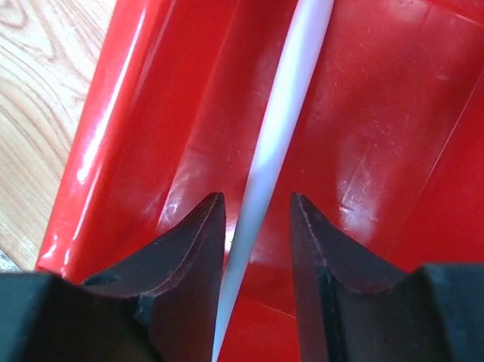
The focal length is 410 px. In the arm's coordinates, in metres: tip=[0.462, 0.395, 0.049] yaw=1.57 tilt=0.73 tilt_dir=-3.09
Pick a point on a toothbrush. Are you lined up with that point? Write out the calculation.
Toothbrush: pixel (276, 119)
Spot straight below the gripper: (241, 203)
Offset right in the image ~ 0.013 m
Offset up in the image ~ 0.032 m
Image right, in the arm's axes = (cos(yaw), sin(yaw)) = (cos(1.57), sin(1.57)) = (0.001, 1.000)
Image up, in the arm's axes = (-sin(yaw), cos(yaw)) = (-1.000, 0.001)
Move = offset right * image right + offset up * image up = 0.013 * (0.001, 1.000) + 0.032 * (-1.000, 0.001) = (-0.032, 0.013) m
New position = tip + move = (0.462, 0.395) + (-0.032, 0.013) = (0.430, 0.408) m
Length of the move = sqrt((-0.032)**2 + 0.013**2) = 0.035 m
Lined up (within 0.02 m)? 0.035 >= 0.02, so no
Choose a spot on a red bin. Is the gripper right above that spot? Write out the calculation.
Red bin: pixel (445, 138)
Spot straight below the gripper: (241, 203)
Offset right in the image ~ 0.080 m
Offset up in the image ~ 0.022 m
Image right, in the arm's axes = (cos(yaw), sin(yaw)) = (cos(1.57), sin(1.57)) = (0.001, 1.000)
Image up, in the arm's axes = (-sin(yaw), cos(yaw)) = (-1.000, 0.001)
Move = offset right * image right + offset up * image up = 0.080 * (0.001, 1.000) + 0.022 * (-1.000, 0.001) = (-0.022, 0.080) m
New position = tip + move = (0.462, 0.395) + (-0.022, 0.080) = (0.440, 0.475) m
Length of the move = sqrt((-0.022)**2 + 0.080**2) = 0.083 m
Lined up (within 0.02 m)? 0.083 >= 0.02, so no
